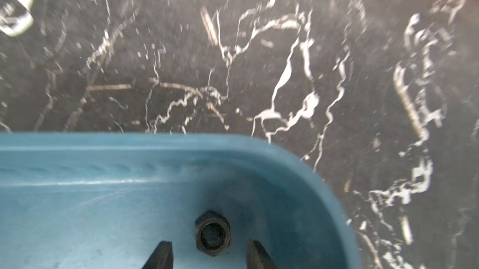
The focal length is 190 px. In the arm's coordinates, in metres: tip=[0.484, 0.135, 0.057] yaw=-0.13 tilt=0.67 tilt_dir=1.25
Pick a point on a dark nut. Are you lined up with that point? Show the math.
Dark nut: pixel (211, 225)
Spot straight below the gripper: (205, 236)
Gap right in the image ≈ 0.004 m
Gap up in the image ≈ 0.006 m
Image right, in the arm's axes = (cos(yaw), sin(yaw)) = (cos(-0.13), sin(-0.13)) = (0.992, -0.130)
Image up, in the arm's axes = (-sin(yaw), cos(yaw)) = (0.130, 0.992)
Move = gap right · image right + gap up · image up = 0.004 · (0.992, -0.130) + 0.006 · (0.130, 0.992) = (0.005, 0.005) m
New position = tip + move = (0.484, 0.135) + (0.005, 0.005) = (0.489, 0.140) m
Distance to move = √(0.005² + 0.005²) = 0.007 m
Lined up (within 0.02 m)? 0.007 < 0.02, so yes
